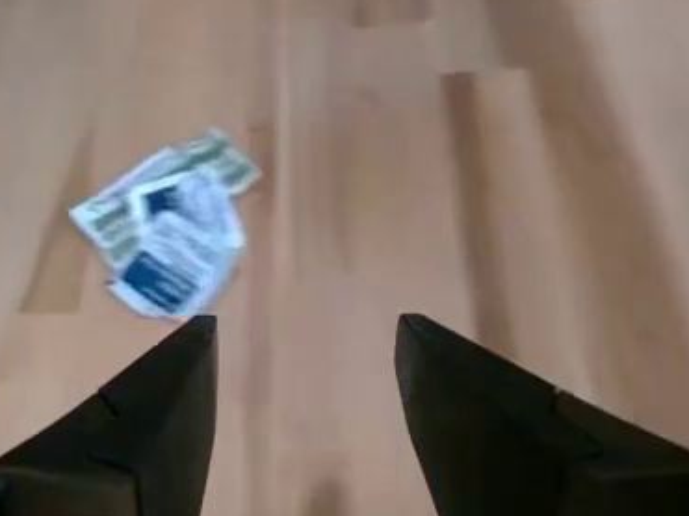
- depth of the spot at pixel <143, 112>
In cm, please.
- 32.7 cm or so.
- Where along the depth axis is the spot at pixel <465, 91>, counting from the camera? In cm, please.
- 32.8 cm or so.
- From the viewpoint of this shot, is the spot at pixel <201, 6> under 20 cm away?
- No
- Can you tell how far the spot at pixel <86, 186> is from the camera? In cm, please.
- It's roughly 30.6 cm from the lens.
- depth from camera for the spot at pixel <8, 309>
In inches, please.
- I'd estimate 10.9 in.
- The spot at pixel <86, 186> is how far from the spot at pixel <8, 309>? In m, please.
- The distance is about 0.075 m.
